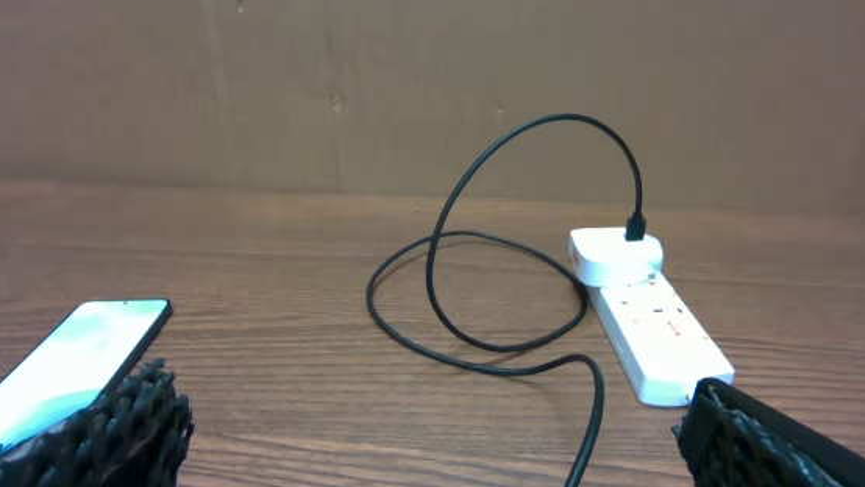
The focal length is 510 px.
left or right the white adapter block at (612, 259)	right
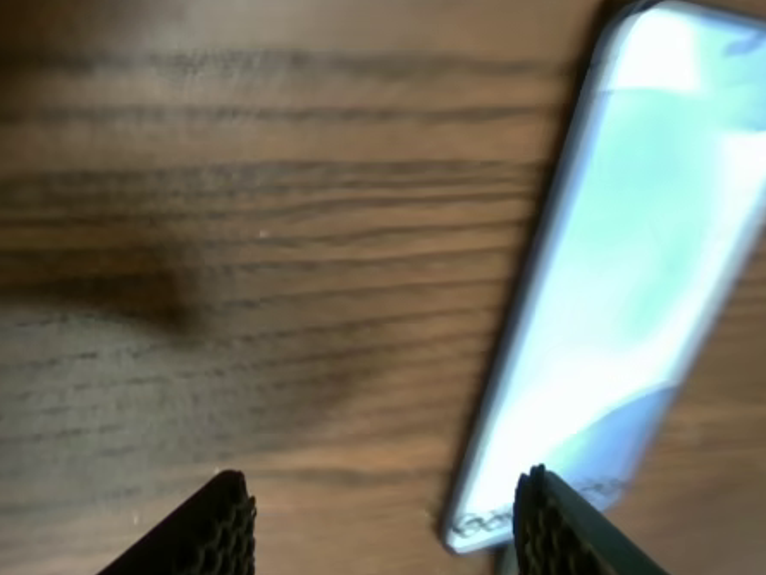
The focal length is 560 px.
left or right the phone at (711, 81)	right
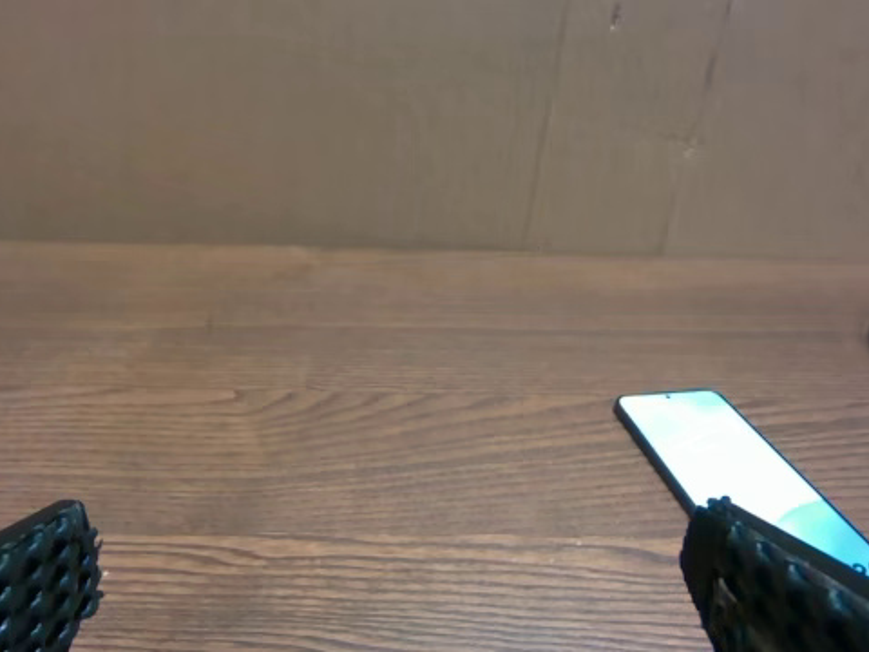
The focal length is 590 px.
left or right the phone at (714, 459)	right
